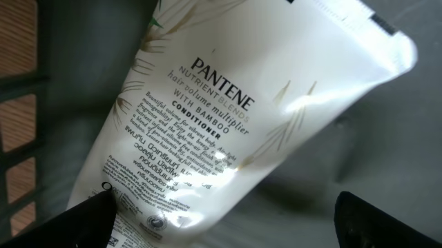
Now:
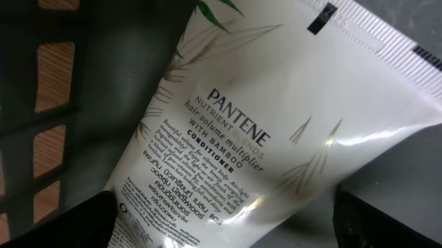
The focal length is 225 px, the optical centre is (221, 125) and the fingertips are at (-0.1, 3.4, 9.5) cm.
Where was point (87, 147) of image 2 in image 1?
[62, 121]
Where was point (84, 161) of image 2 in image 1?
[60, 137]
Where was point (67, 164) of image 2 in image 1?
[41, 139]
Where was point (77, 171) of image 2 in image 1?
[52, 147]
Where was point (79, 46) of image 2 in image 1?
[42, 5]
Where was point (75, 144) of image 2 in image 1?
[48, 117]
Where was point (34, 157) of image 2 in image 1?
[2, 130]
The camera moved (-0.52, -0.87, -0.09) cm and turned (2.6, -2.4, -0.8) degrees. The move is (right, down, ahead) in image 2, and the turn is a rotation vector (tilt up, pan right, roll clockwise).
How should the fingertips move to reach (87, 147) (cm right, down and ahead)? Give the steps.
Match in image 1: (62, 121)
Lens distortion: small
Without the rotation = (62, 121) rotated by (-2.6, 2.4, 0.8) degrees = (76, 129)
Disparity in y = 129 - 147 = -18 px
Pixels from centre = 129 - 125 = 4 px
Depth = (focal length · move down - pixels from centre · move ahead) / disparity = (225 · (-0.87) - 4 · (-0.09)) / (-18) = (-195.75 - (-0.36)) / (-18) = -195.39 / (-18) = 10.9 cm
Right of the camera = (x - centre x) · depth / focal length = (87 - 221) · 10.9 / 225 = -6.5 cm
Down from the camera = (y - centre y) · depth / focal length = (147 - 125) · 10.9 / 225 = 1.1 cm
From the fingertips = (right, down, depth) - fingertips = (-6.5, 1.1, 10.9) - (-0.1, 3.4, 9.5) = (-6.4, -2.3, 1.4) cm
Between the fingers? no
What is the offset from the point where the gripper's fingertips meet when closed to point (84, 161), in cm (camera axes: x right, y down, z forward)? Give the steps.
Match in image 1: (60, 137)
Lens distortion: small
Without the rotation = (60, 137) rotated by (-2.6, 2.4, 0.8) degrees = (73, 145)
Disparity in y = 145 - 161 = -16 px
Pixels from centre = 145 - 125 = 20 px
Depth = (focal length · move down - pixels from centre · move ahead) / disparity = (225 · (-0.87) - 20 · (-0.09)) / (-16) = (-195.75 - (-1.8)) / (-16) = -193.95 / (-16) = 12.1 cm
Right of the camera = (x - centre x) · depth / focal length = (84 - 221) · 12.1 / 225 = -7.4 cm
Down from the camera = (y - centre y) · depth / focal length = (161 - 125) · 12.1 / 225 = 1.9 cm
From the fingertips = (right, down, depth) - fingertips = (-7.4, 1.9, 12.1) - (-0.1, 3.4, 9.5) = (-7.3, -1.5, 2.6) cm
Between the fingers? no
